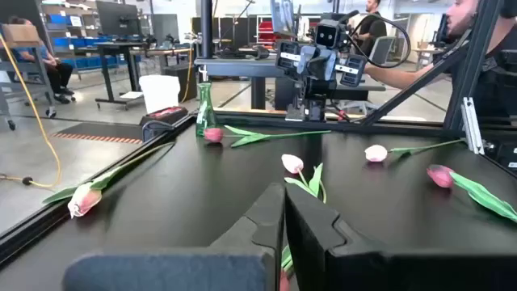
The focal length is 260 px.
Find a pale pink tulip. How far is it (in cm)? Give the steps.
Location: (293, 164)
Edge pixels: (283, 164), (303, 164)
Size in pixels = 303 − 283 = 20 px
Actual size ≈ 3.8 cm
Distance = focal length × actual size ÷ size in pixels = 260 × 3.8 ÷ 20 = 49.4 cm
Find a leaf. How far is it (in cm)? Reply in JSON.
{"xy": [67, 192], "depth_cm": 39.0}
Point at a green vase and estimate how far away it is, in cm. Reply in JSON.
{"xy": [205, 122], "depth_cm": 66.7}
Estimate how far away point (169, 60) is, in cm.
476.0
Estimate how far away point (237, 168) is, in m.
0.519
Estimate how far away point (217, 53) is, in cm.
121.8
